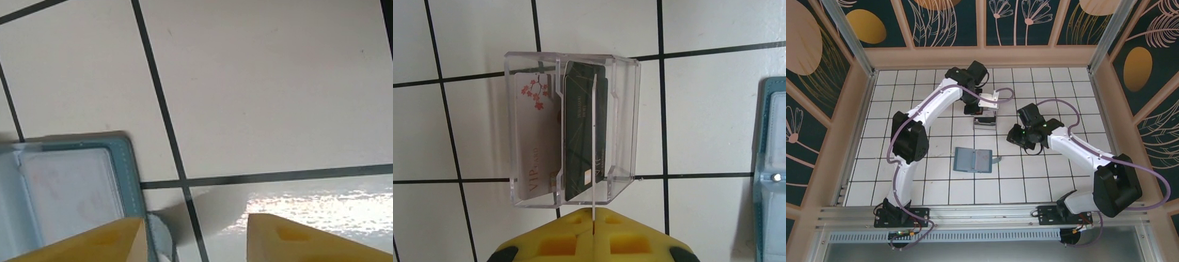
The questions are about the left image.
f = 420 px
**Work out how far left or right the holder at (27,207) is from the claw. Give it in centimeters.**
left 9.4

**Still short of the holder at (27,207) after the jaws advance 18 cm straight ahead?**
Nope

